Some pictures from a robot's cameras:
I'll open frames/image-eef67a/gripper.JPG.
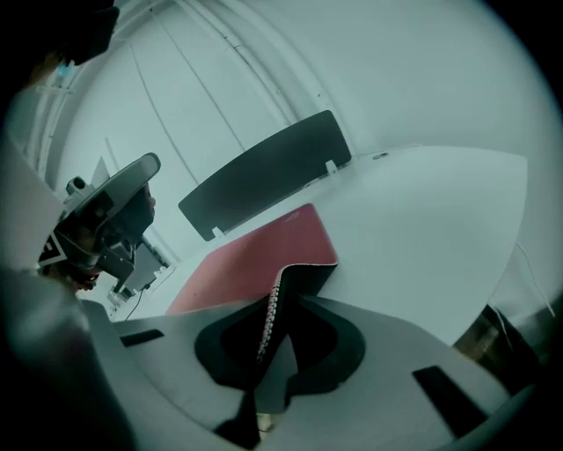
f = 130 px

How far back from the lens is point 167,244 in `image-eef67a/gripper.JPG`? 0.696 m
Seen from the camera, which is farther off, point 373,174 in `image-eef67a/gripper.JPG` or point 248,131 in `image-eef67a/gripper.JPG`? point 248,131 in `image-eef67a/gripper.JPG`
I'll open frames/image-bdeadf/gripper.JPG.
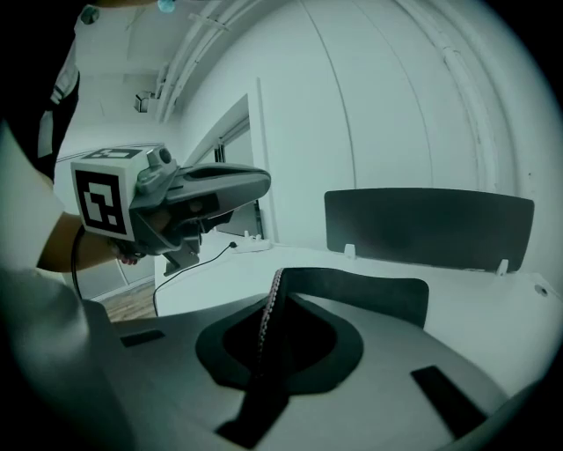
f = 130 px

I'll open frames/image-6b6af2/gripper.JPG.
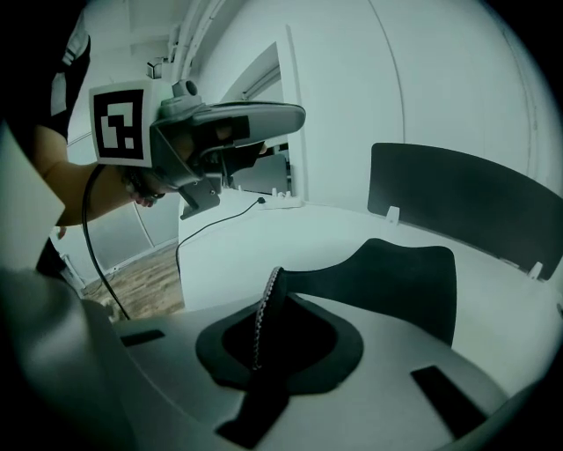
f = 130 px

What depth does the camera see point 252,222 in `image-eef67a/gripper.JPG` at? 0.530 m
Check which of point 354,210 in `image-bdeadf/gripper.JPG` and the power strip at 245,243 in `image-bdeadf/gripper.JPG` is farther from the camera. the power strip at 245,243 in `image-bdeadf/gripper.JPG`
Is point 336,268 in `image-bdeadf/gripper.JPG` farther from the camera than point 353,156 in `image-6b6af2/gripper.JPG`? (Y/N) N
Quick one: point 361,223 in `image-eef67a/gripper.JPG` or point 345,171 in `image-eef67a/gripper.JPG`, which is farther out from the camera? point 345,171 in `image-eef67a/gripper.JPG`
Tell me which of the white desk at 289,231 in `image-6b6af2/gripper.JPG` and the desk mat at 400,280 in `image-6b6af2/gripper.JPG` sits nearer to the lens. the desk mat
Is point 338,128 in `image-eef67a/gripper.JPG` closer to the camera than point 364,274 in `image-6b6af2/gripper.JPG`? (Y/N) N
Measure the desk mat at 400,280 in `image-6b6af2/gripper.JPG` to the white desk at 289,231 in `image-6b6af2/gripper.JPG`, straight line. 0.308 m
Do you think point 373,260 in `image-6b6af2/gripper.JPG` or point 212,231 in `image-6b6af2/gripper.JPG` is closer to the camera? point 373,260 in `image-6b6af2/gripper.JPG`
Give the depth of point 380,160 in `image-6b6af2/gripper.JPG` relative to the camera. 0.333 m
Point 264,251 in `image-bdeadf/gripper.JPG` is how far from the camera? 0.641 m
